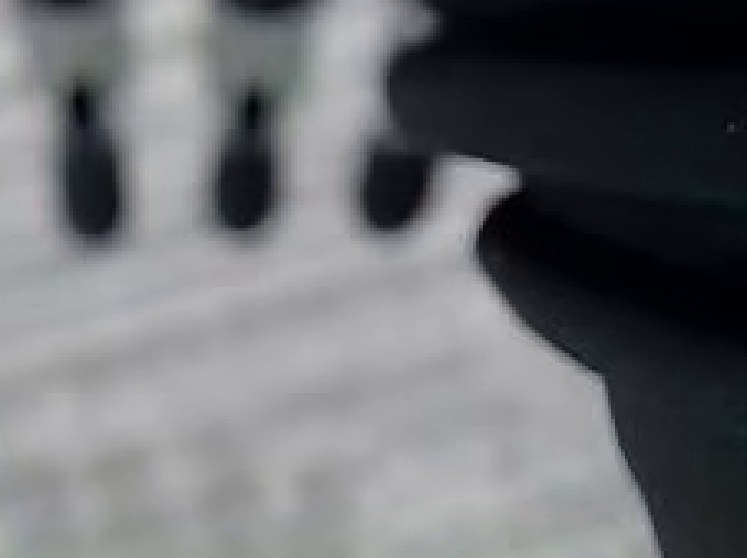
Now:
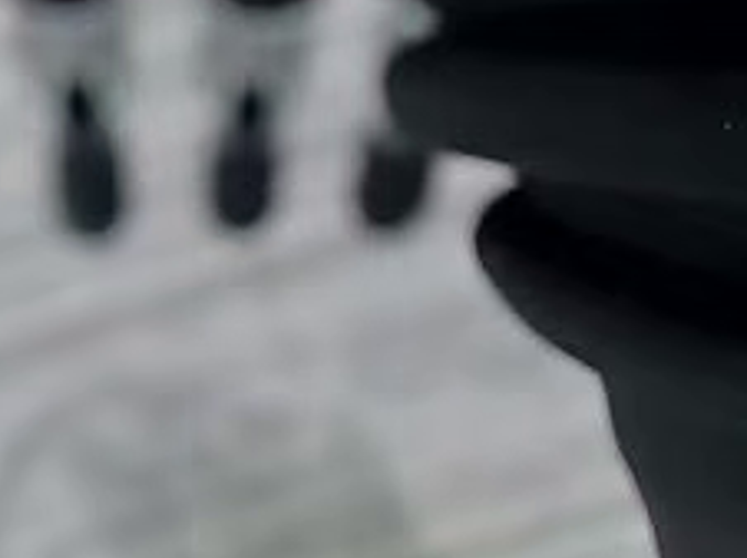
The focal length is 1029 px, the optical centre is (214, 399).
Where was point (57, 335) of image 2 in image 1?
out of view
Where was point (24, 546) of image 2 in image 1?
out of view
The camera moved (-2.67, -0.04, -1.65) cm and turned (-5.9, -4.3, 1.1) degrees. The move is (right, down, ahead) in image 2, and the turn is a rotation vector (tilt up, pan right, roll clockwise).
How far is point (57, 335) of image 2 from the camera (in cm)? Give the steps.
Match in image 1: out of view, so can't triangulate
Estimated depth ~ 28.5 cm
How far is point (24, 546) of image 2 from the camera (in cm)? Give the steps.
Match in image 1: out of view, so can't triangulate
Estimated depth ~ 25.7 cm
